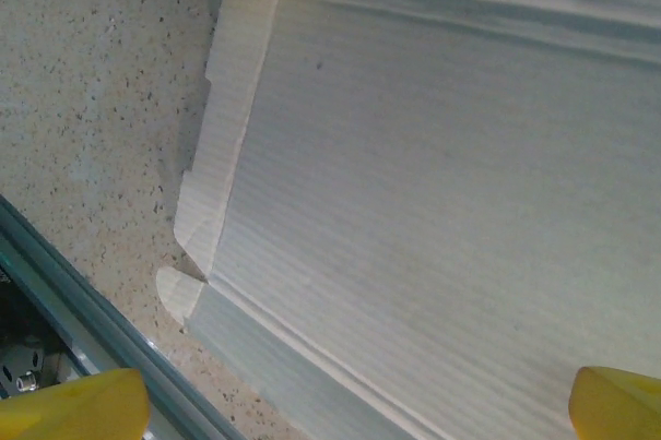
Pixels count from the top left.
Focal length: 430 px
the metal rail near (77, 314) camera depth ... 10 inches.
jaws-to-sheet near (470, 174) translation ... Right: 1 inch, then up: 1 inch, then forward: 2 inches.
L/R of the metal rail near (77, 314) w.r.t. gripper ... Left.
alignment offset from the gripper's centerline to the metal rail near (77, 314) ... In gripper coordinates, pointing the fingers straight at the metal rail near (77, 314) calls for a shift of 7 inches to the left and 4 inches down.
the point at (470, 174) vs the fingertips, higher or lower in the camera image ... Higher.
